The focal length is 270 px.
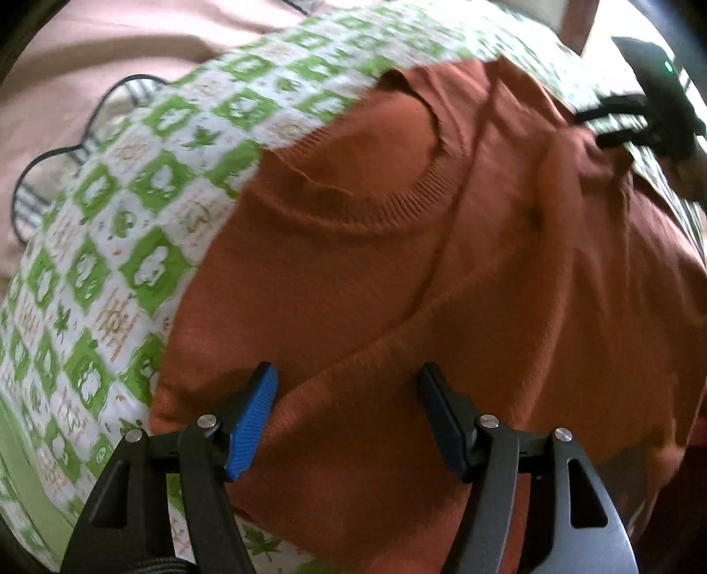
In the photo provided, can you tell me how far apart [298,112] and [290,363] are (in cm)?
16.9

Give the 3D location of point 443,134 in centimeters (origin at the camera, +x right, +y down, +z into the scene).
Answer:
(7.3, -12.5, 17.3)

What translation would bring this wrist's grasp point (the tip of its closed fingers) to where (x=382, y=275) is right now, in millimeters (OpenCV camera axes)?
(18, -46, 5)

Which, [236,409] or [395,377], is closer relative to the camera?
[236,409]

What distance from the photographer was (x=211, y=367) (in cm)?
11.3

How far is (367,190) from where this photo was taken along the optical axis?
14.7 cm

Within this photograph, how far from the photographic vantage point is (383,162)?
0.15 metres

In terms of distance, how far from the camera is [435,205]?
0.497ft

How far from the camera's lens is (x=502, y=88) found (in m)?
0.19

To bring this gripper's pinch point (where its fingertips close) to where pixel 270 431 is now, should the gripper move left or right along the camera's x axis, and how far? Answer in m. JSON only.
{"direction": "left", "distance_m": 0.034}

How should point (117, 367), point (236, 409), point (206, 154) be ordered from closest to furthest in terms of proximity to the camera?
point (236, 409)
point (117, 367)
point (206, 154)

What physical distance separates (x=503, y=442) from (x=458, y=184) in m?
0.15

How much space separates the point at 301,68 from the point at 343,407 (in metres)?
0.26

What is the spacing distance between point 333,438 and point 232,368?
0.06 metres

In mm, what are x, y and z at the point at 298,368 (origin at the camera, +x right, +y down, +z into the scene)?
(-22, 32, 120)

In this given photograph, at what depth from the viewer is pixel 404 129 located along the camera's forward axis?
0.524 ft

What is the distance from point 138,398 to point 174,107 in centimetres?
21.1

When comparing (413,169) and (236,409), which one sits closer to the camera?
(236,409)

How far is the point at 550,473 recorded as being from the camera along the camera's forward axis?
51 millimetres

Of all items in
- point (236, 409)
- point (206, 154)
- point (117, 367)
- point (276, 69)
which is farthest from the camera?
point (276, 69)

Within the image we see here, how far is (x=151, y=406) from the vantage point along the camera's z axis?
0.11 meters

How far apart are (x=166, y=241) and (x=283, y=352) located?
0.10 m

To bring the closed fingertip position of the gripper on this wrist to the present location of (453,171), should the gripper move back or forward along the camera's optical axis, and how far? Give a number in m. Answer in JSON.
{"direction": "forward", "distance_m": 0.032}

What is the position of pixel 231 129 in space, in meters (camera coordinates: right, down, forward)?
(-0.081, -0.118, 0.152)

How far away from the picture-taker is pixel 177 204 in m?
0.14

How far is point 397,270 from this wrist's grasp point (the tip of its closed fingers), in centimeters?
5.5

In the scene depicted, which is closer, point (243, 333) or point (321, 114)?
point (243, 333)
